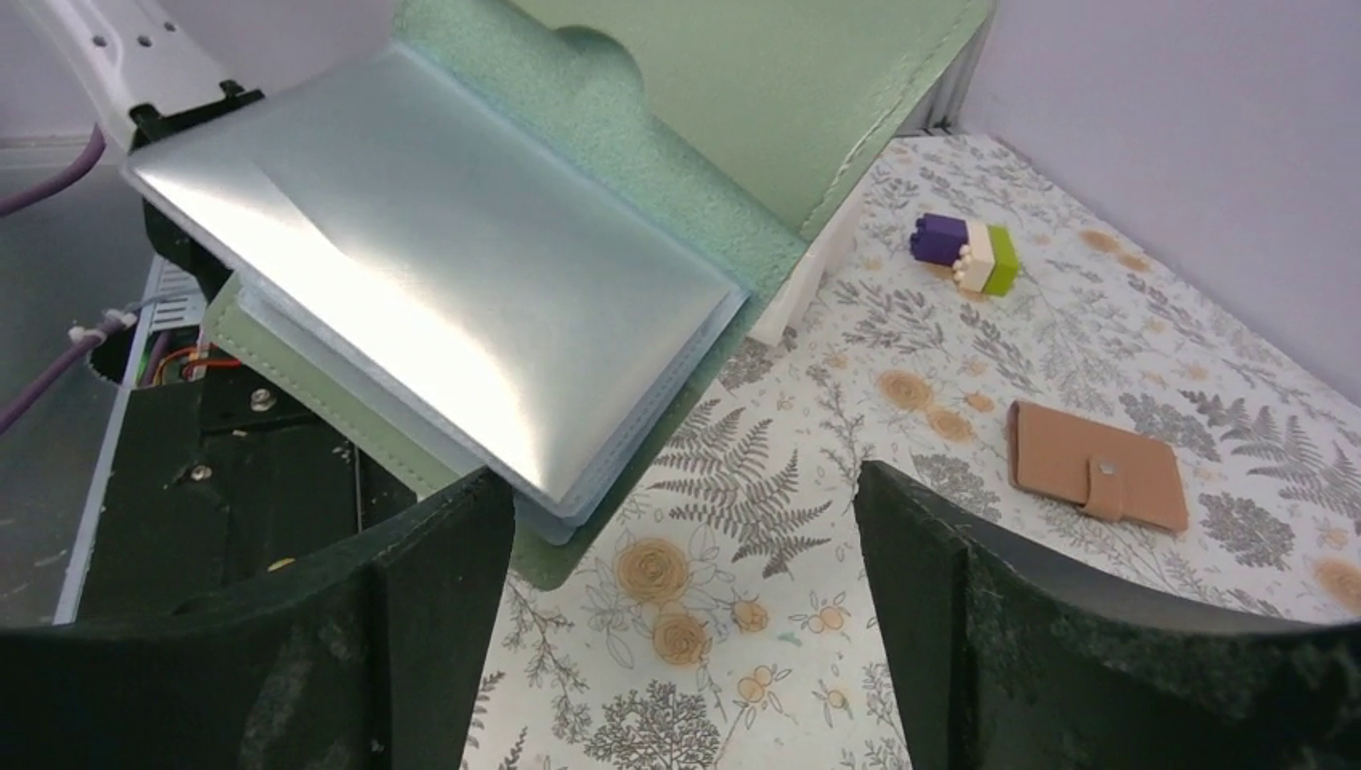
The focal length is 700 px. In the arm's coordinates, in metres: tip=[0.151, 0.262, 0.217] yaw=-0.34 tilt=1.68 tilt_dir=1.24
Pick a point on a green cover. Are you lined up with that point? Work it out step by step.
Green cover: at (787, 81)
Where the gripper would land if lowered vertically: below the picture
Error right in the picture: about 0.013 m
Error up in the picture: about 0.039 m
Picture right, in the arm's axes = (cos(yaw), sin(yaw)) = (cos(-0.34), sin(-0.34)) = (0.943, -0.333)
Picture up, in the arm's axes = (-sin(yaw), cos(yaw)) = (0.333, 0.943)
Move = error right * picture right + error up * picture up = 0.013 * (0.943, -0.333) + 0.039 * (0.333, 0.943) = (0.025, 0.032) m
New position = tip + move = (0.151, 0.262) + (0.025, 0.032) = (0.176, 0.294) m
Length of the move = sqrt(0.025^2 + 0.032^2) = 0.041 m
Lined up (within 0.02 m)? 0.041 >= 0.02, so no
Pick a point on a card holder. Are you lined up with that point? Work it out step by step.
Card holder: at (1079, 461)
Where the gripper would land if lowered vertically: below the picture
Error right in the picture: about 0.276 m
Error up in the picture: about 0.197 m
Picture right, in the arm's axes = (cos(yaw), sin(yaw)) = (cos(-0.34), sin(-0.34)) = (0.943, -0.333)
Picture up, in the arm's axes = (-sin(yaw), cos(yaw)) = (0.333, 0.943)
Move = error right * picture right + error up * picture up = 0.276 * (0.943, -0.333) + 0.197 * (0.333, 0.943) = (0.326, 0.094) m
New position = tip + move = (0.151, 0.262) + (0.326, 0.094) = (0.477, 0.356) m
Length of the move = sqrt(0.326^2 + 0.094^2) = 0.339 m
Lined up (within 0.02 m)? 0.339 >= 0.02, so no
